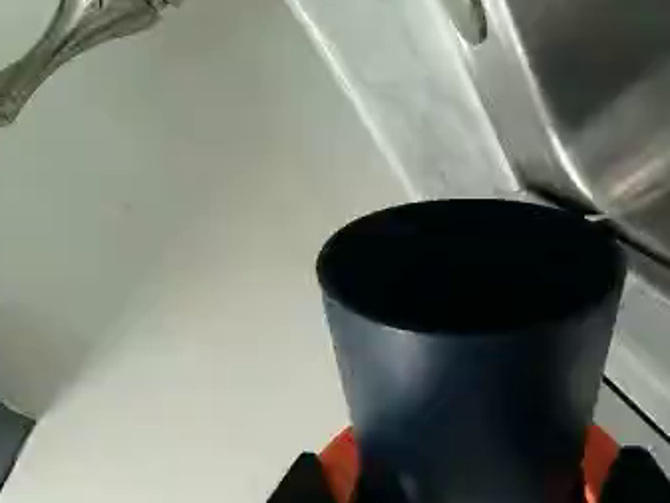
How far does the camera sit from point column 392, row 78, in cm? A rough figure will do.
44 cm
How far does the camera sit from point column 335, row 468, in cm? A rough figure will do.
15 cm
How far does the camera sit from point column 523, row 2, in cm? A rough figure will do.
30 cm
